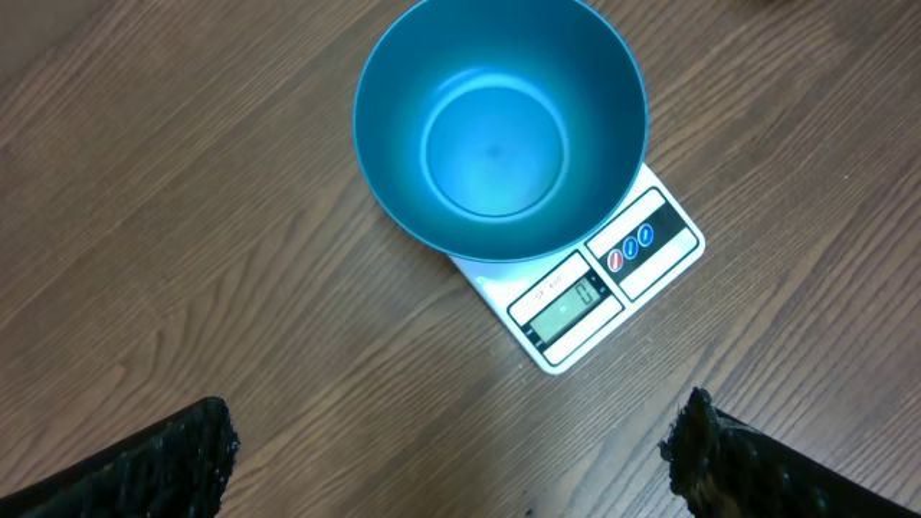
Question: Does aligning the hand with the scale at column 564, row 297 involve moving right? Answer yes or no.
Answer: Yes

Question: How far does the hand have to reach forward to get level with the scale?
Answer: Still 8.6 in.

Question: need the TCP aimed at the bright blue bowl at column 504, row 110, camera frame up or down?
Answer: Looks like up.

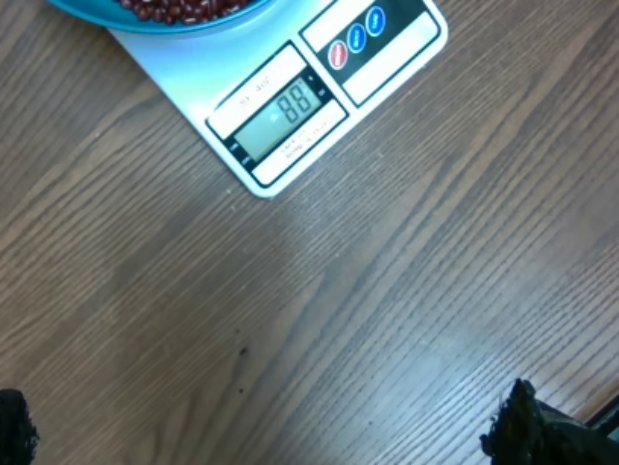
Question: How far does the hand have to reach forward to get level with the scale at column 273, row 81?
Answer: Still 8.9 in.

Question: need the TCP aimed at the scale, camera frame up or down?
Answer: Looks like up.

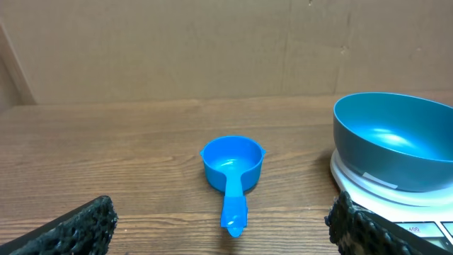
Question: How far does the hand have to reach forward to get level with the blue plastic scoop at column 231, row 153?
Answer: Still 9.7 in.

Question: need the TCP aimed at the scale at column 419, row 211, camera frame up or down?
Answer: Looks like down.

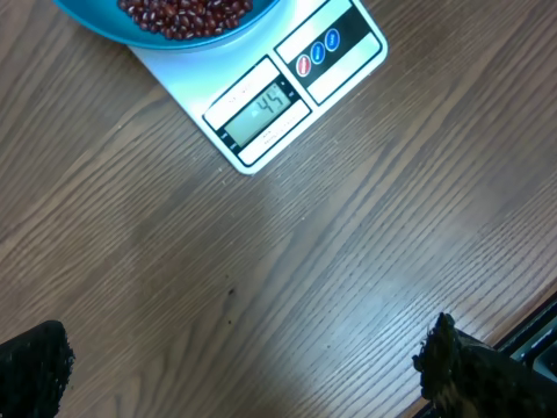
Question: How far does the hand have to reach forward to get level with the scale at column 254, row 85?
Answer: Still 8.9 in.

Question: need the TCP aimed at the bright blue bowl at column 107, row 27, camera frame up or down?
Answer: Looks like up.

